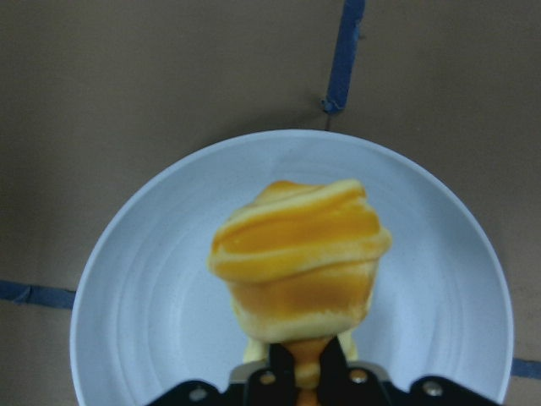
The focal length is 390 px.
Question: How far is the plate at (144, 279) laterally from where the fingertips are? Reply in plain English.
Answer: Close to 7.4 cm to the left.

Question: Is the bread at (300, 254) within a radius of 3 cm around the gripper fingertips?
Answer: no

Question: Should the arm shift up or down, in the image from its camera, to be aimed at the plate at (144, 279)? Reply in plain English.
Answer: Up, in the camera frame.

